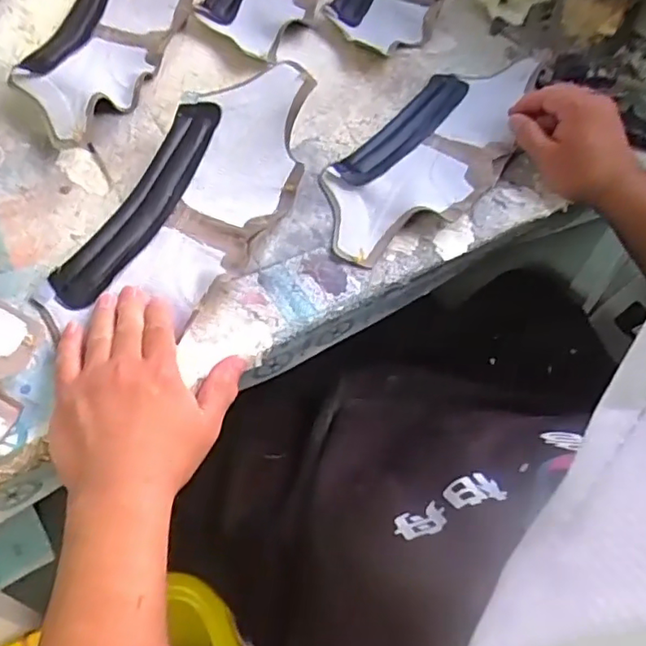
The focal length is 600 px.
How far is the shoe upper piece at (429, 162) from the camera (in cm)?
61.5
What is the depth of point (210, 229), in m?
0.515
